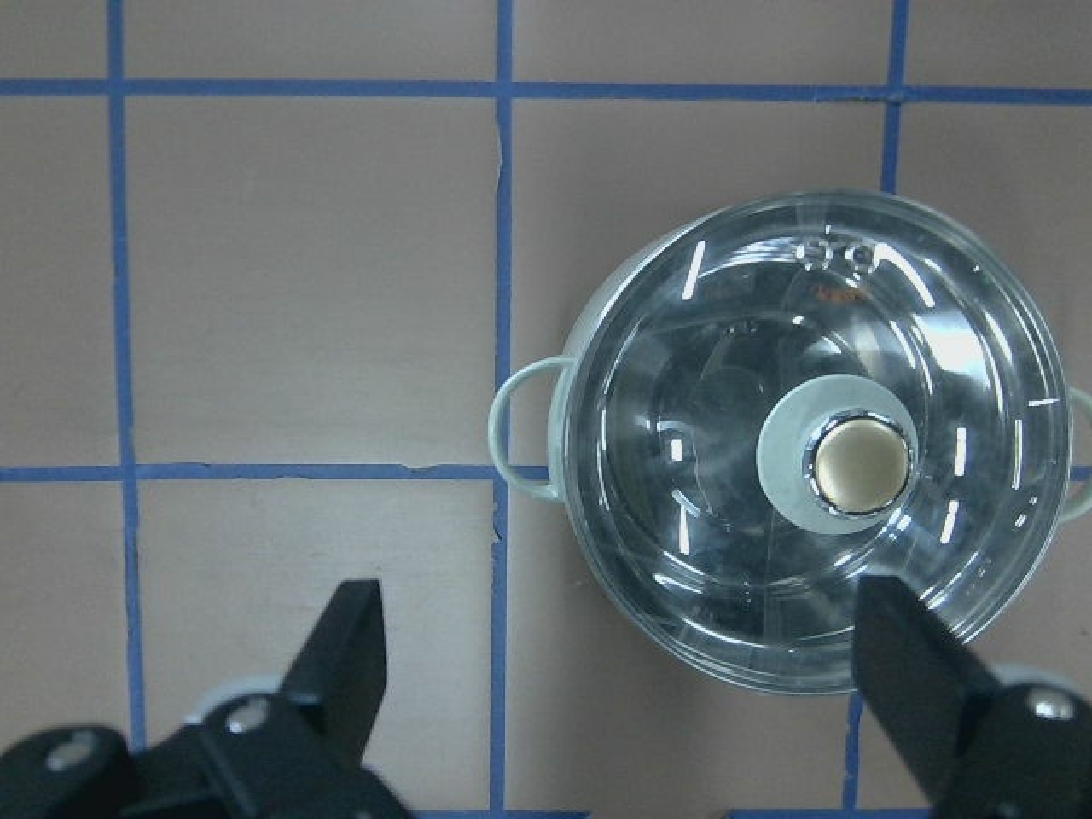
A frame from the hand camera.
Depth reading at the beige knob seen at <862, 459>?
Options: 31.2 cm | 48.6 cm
31.2 cm
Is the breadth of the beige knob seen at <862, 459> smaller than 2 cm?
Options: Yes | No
No
